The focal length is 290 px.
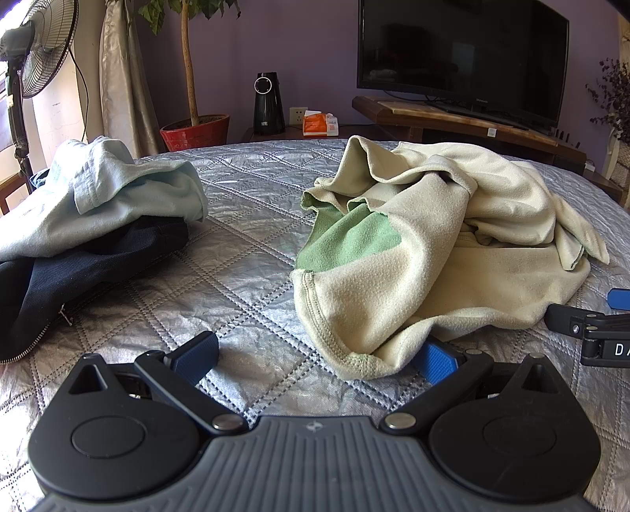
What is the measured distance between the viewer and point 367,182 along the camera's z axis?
0.835ft

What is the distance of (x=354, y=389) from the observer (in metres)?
0.135

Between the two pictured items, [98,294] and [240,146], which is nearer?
[98,294]

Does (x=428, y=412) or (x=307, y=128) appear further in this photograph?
(x=307, y=128)

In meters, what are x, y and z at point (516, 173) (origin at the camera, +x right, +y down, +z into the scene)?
(0.188, -0.087, 0.213)

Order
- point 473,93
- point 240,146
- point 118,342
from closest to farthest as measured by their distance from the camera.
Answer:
point 118,342, point 240,146, point 473,93

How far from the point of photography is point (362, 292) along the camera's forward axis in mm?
149

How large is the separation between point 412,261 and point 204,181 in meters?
0.296

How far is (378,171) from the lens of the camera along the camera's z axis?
239mm

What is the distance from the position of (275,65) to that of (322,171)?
1077 mm

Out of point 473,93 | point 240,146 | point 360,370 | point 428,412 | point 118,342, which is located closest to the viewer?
point 428,412

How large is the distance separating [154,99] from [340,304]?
1387 mm

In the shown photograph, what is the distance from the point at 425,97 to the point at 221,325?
1.329 metres

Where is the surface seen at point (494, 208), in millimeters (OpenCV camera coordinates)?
(150, -49, 205)

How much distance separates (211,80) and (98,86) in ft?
1.716

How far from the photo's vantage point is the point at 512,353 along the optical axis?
0.142 m

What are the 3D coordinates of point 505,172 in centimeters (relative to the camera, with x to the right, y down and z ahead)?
(18.0, -8.9, 22.0)

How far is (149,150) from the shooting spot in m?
0.939

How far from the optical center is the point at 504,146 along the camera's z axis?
974 millimetres

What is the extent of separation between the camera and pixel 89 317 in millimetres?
163

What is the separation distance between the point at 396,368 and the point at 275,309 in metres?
0.083

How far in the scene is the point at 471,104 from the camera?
1006 mm

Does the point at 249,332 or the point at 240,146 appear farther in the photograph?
the point at 240,146
